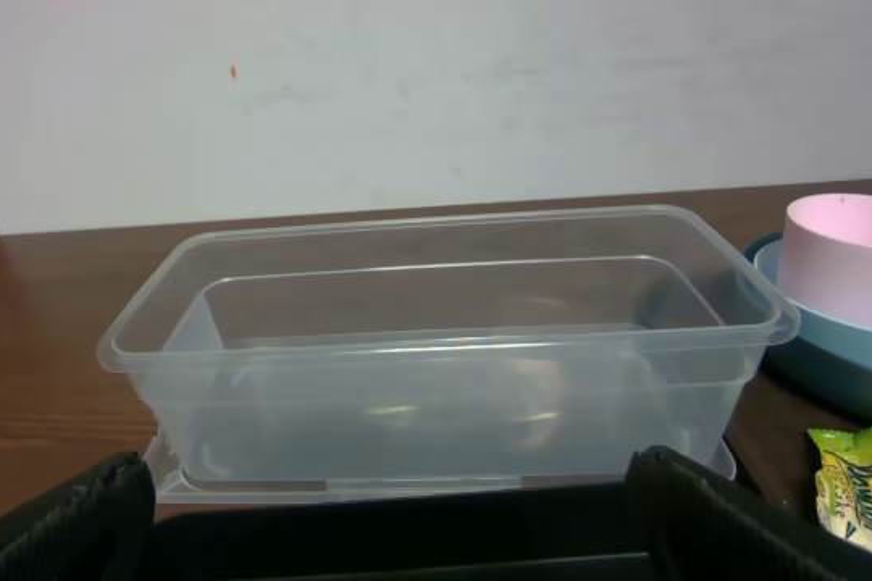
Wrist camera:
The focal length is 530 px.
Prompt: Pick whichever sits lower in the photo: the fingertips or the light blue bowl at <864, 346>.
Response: The fingertips.

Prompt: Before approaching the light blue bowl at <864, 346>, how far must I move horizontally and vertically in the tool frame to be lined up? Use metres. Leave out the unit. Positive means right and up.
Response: 0.262, -0.080

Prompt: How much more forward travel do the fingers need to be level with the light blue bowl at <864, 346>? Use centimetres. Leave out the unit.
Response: 17.2

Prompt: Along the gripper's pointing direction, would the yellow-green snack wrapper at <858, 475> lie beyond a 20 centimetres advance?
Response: No.

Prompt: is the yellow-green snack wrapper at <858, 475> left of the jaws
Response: No.

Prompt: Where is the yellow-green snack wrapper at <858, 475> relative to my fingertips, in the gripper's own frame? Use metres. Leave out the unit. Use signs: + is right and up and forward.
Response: 0.232, -0.121, 0.120

